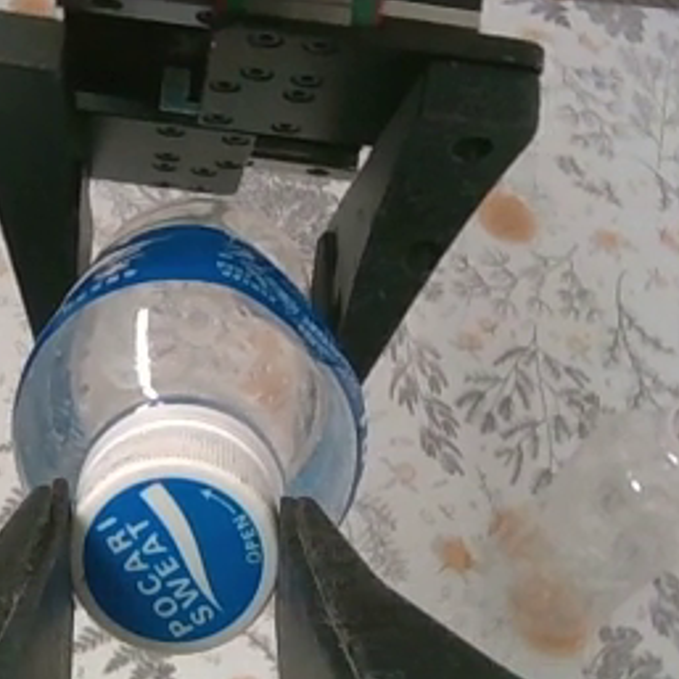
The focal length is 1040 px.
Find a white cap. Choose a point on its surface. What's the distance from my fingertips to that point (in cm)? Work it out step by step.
Where the fingertips would meet: at (183, 518), depth ≈ 14.9 cm
White cap: at (180, 487), depth ≈ 13.6 cm
Forward = object depth − fingertip depth = 13.6 − 14.9 = -1.3 cm
Right of the fingertips ≈ 0.0 cm
Down from the fingertips ≈ -0.6 cm
Distance = √(forward² + right² + down²) = √((-1.3)² + 0.0² + (-0.6)²) = 1.4 cm
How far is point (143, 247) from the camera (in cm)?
19.2
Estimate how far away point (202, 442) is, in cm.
14.4
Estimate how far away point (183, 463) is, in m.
0.137
